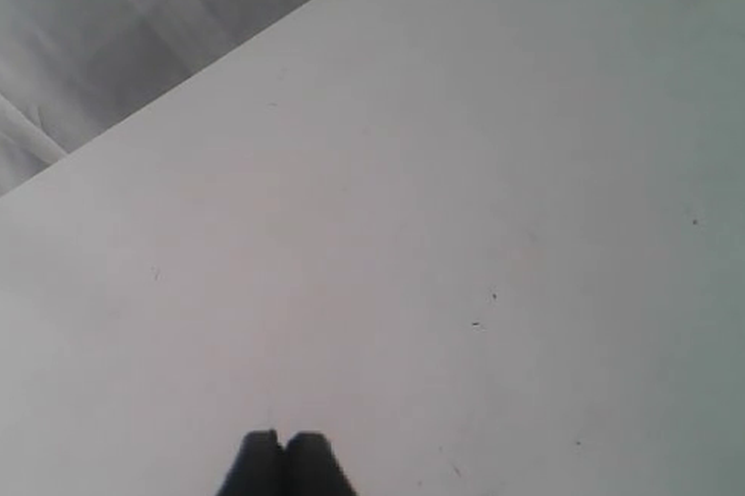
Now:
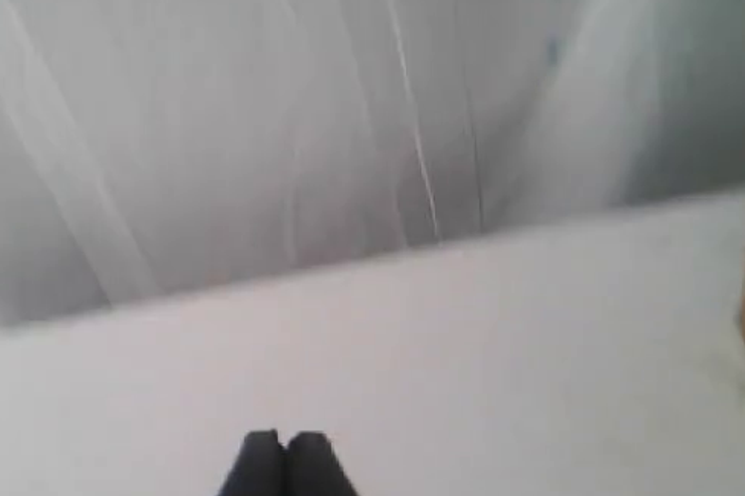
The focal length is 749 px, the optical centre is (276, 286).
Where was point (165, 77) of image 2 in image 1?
out of view
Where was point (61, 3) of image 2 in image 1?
out of view
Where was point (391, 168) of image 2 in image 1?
out of view
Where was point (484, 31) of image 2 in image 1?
out of view
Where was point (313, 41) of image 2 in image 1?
out of view
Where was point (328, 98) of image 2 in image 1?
out of view
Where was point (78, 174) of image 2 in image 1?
out of view
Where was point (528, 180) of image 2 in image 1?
out of view
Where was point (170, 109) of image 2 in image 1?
out of view
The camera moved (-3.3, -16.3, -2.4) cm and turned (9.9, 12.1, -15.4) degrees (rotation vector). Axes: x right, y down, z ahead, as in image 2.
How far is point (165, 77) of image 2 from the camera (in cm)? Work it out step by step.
Same point in image 1: out of view, so can't triangulate
Depth by eye ≈ 67.6 cm
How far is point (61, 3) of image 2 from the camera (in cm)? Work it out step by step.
Same point in image 1: out of view, so can't triangulate
Depth by eye ≈ 63.8 cm
